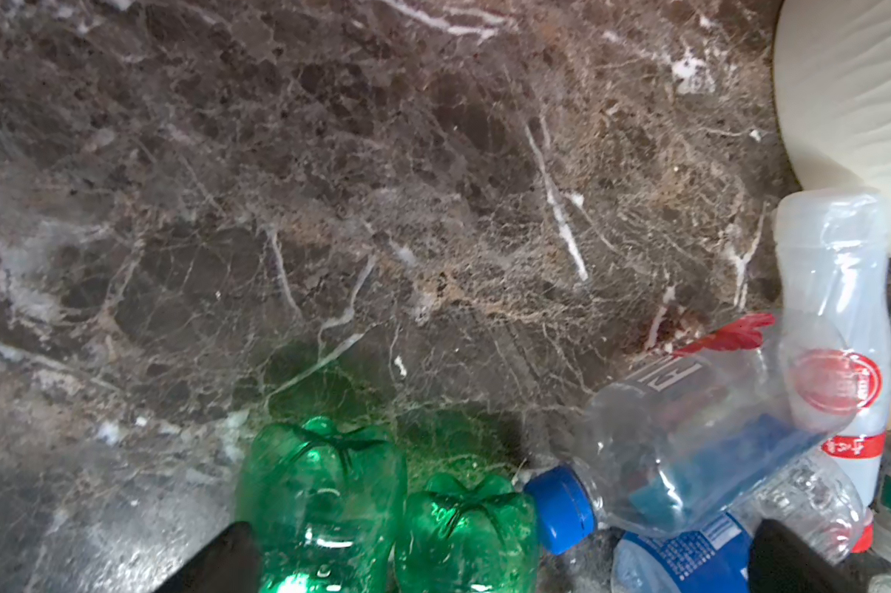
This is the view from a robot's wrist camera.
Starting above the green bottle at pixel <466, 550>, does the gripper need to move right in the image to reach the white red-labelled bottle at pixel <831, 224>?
yes

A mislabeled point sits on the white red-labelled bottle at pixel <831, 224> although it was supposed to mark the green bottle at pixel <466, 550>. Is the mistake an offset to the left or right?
right

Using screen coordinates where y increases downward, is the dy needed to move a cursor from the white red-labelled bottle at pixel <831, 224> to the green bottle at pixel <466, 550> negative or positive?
positive

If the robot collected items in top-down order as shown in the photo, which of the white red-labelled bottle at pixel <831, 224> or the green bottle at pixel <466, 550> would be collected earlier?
the white red-labelled bottle

